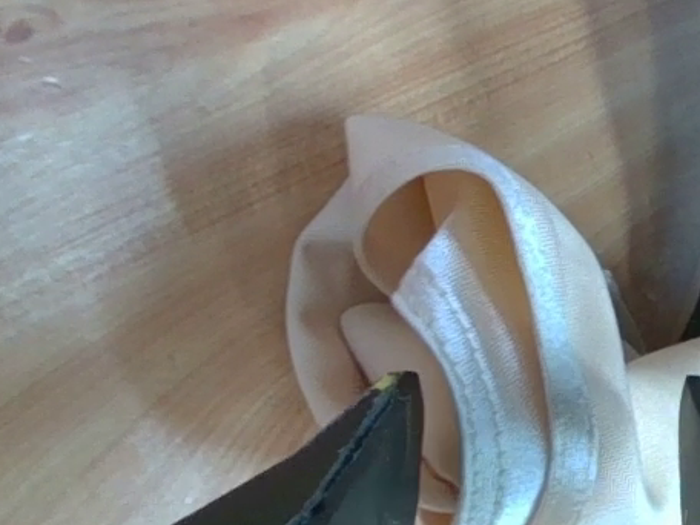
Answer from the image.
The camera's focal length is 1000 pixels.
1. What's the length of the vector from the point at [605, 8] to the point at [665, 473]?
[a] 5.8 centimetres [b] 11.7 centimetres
[b] 11.7 centimetres
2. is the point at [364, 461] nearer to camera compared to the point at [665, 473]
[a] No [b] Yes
[b] Yes
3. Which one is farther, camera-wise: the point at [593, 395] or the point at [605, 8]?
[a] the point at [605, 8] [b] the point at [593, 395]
[a] the point at [605, 8]
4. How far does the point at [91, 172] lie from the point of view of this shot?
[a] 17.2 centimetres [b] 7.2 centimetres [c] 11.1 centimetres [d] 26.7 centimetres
[a] 17.2 centimetres
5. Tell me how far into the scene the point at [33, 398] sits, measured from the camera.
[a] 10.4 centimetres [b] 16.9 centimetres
[b] 16.9 centimetres
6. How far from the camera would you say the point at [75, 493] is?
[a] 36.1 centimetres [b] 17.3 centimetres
[b] 17.3 centimetres
